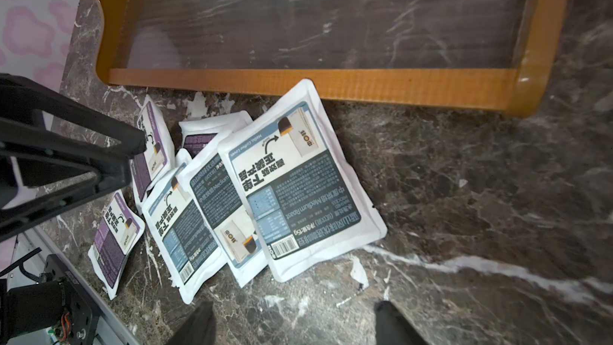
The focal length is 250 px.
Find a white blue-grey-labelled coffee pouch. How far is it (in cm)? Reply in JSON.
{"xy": [307, 202], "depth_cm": 19.0}
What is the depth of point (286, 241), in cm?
19.7
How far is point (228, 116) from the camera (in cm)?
25.7
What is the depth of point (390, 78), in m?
0.163
